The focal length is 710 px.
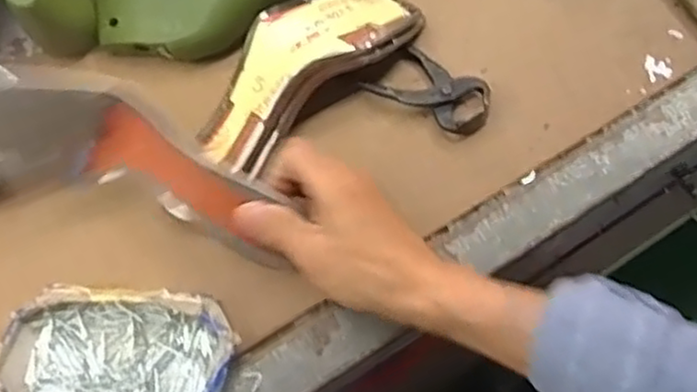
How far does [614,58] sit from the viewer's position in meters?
0.488

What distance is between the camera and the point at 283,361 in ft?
1.460

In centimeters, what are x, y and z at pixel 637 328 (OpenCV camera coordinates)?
(14.5, 6.6, 34.7)

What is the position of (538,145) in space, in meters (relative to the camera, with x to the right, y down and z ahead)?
(0.132, -0.035, 0.473)

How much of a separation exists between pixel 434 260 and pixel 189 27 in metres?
0.245

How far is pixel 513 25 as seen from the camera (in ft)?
1.663

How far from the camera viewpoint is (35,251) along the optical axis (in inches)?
19.39

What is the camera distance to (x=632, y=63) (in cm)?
48.6

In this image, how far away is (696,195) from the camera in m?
0.813

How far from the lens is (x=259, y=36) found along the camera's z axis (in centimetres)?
48.0

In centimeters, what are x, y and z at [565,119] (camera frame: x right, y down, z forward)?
(15.3, -5.4, 47.6)

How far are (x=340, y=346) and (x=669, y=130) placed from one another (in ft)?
0.858

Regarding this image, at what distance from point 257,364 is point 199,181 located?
0.378ft

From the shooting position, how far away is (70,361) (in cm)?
46.2

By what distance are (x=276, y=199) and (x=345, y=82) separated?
116 millimetres

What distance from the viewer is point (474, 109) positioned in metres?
0.468
